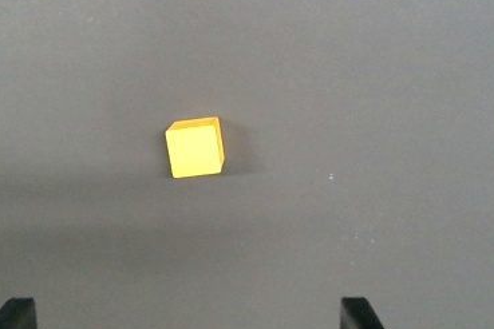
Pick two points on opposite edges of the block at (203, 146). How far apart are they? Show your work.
Actual span ≈ 5.5 cm
Endpoints: (169, 150), (223, 144)
Span in pixels = sqrt((223 - 169)^2 + (150 - 144)^2) = 54 px
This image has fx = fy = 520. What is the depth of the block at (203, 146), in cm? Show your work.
Distance = focal length * actual span / span in pixels = 520 * 5.5 / 54 = 53.0 cm
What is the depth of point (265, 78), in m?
0.550
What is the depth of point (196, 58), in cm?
55.2
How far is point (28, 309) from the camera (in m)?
0.146
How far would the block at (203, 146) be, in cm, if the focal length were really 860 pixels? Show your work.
Distance = focal length * actual span / span in pixels = 860 * 5.5 / 54 = 87.6 cm
